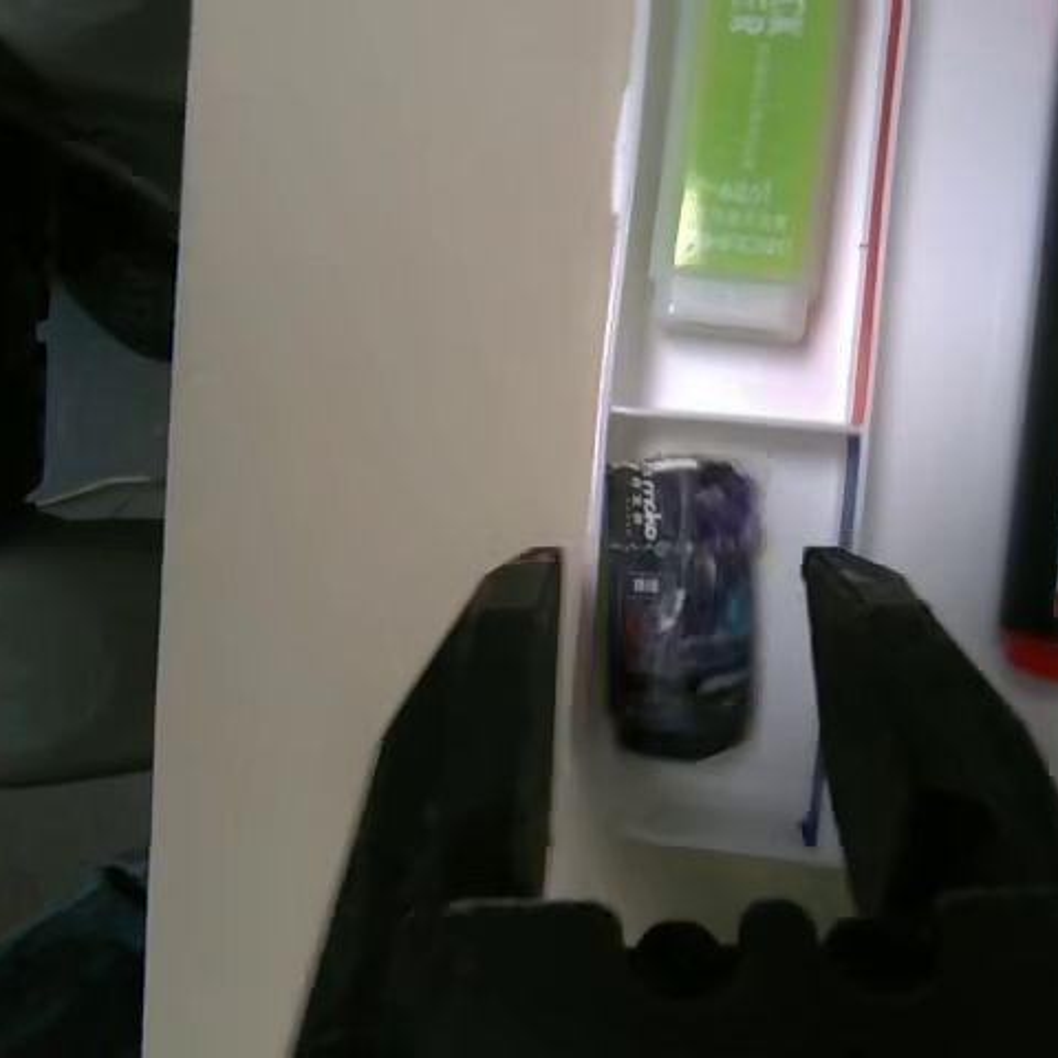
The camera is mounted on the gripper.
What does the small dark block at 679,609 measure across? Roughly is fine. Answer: Maybe 2 centimetres.
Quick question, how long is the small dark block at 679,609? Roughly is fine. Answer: It measures roughly 4 centimetres.
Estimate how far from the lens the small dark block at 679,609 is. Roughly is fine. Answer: Estimated at 13 centimetres.
